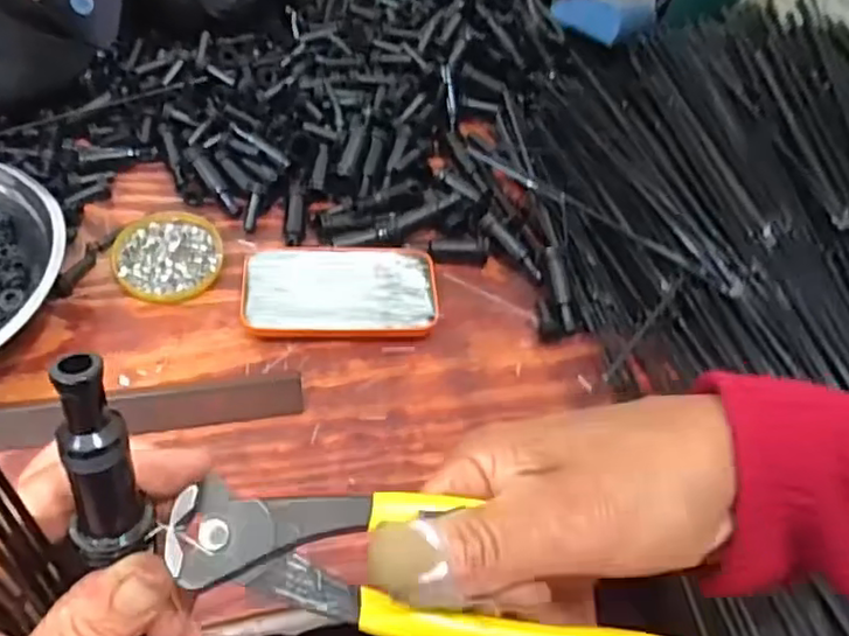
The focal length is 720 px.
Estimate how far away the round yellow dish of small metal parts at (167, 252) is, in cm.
56.9
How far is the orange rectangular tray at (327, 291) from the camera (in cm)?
54.7
